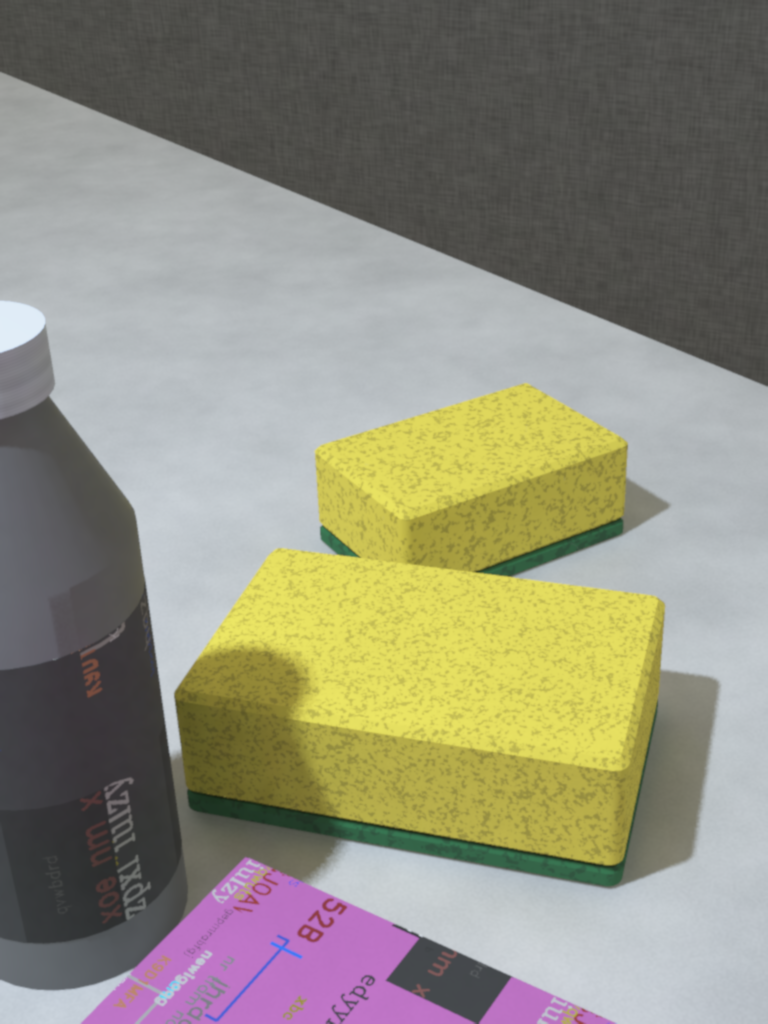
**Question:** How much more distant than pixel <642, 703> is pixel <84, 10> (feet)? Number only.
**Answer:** 8.7

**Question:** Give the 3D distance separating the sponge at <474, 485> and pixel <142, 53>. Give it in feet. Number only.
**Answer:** 9.0

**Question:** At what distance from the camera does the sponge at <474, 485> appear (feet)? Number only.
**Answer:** 1.5

